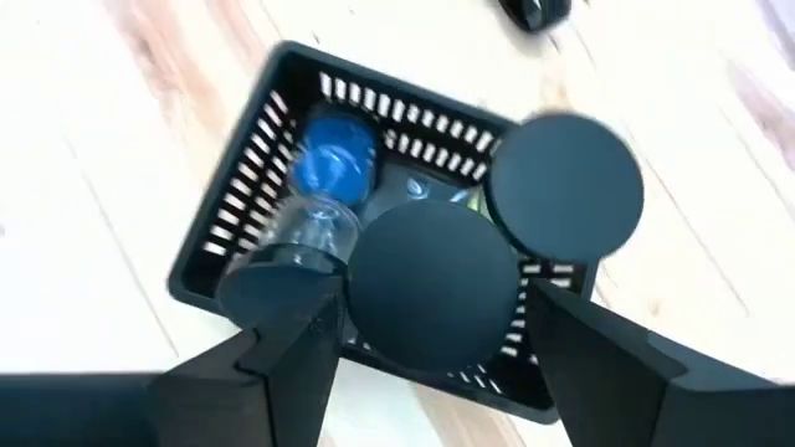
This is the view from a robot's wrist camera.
Need depth of the black disc at pixel column 431, row 265 from the camera. -> It's about 107 mm away.
Need depth of the basket at pixel column 440, row 132 from the camera. -> It's about 186 mm away.
Estimate how far the basket at pixel column 440, row 132 sits to the left or right of the gripper tips. -> It comes to 9 mm to the right.
